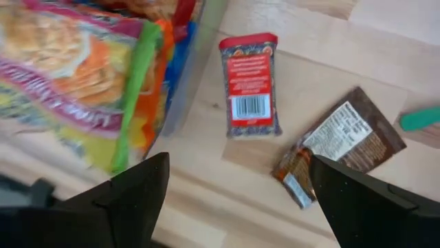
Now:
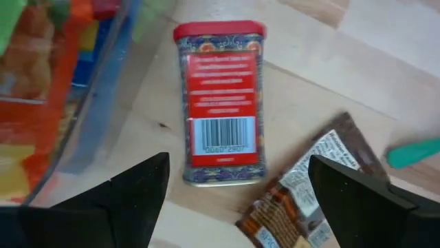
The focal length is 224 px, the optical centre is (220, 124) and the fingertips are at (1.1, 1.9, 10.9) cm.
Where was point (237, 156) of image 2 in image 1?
[258, 120]
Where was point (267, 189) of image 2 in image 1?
[293, 148]
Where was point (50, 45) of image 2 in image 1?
[154, 62]
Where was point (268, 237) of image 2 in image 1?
[292, 179]
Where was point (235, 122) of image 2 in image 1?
[256, 99]
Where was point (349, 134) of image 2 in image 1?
[362, 105]
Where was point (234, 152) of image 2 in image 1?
[256, 117]
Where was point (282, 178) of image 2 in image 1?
[304, 140]
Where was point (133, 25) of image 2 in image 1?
[195, 41]
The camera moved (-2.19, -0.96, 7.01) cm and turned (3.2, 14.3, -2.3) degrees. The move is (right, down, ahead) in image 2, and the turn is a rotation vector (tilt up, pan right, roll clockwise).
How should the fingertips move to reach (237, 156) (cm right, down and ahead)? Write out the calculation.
Match in image 1: (258, 120)
Lens distortion: small
Corrected for the turn = (258, 120) rotated by (-3.2, -14.3, 2.3) degrees = (202, 133)
Disparity in x = 202 − 237 = -35 px
Pixels from centre = 202 − 220 = -18 px
Depth = (focal length × move right − pixels from centre × move ahead) / disparity = (224 × (-2.19) − (-18) × 7.01) / (-35) = (-490.56 − (-126.18)) / (-35) = -364.38 / (-35) = 10.4 cm
Right of the camera = (x − centre x) × depth / focal length = (237 − 220) × 10.4 / 224 = 0.8 cm
Down from the camera = (y − centre y) × depth / focal length = (156 − 124) × 10.4 / 224 = 1.5 cm
Offset = (right, down, depth) − fingertips = (0.8, 1.5, 10.4) − (1.1, 1.9, 10.9) = (-0.3, -0.4, -0.5) cm
Between the fingers? yes
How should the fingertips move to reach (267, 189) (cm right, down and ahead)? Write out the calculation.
Match in image 1: (293, 148)
Lens distortion: small
Corrected for the turn = (293, 148) rotated by (-3.2, -14.3, 2.3) degrees = (234, 161)
Disparity in x = 234 − 267 = -33 px
Pixels from centre = 234 − 220 = 14 px
Depth = (focal length × move right − pixels from centre × move ahead) / disparity = (224 × (-2.19) − 14 × 7.01) / (-33) = (-490.56 − 98.14) / (-33) = -588.7 / (-33) = 17.8 cm
Right of the camera = (x − centre x) × depth / focal length = (267 − 220) × 17.8 / 224 = 3.7 cm
Down from the camera = (y − centre y) × depth / focal length = (189 − 124) × 17.8 / 224 = 5.2 cm
Offset = (right, down, depth) − fingertips = (3.7, 5.2, 17.8) − (1.1, 1.9, 10.9) = (2.6, 3.3, 6.9) cm
Between the fingers? no
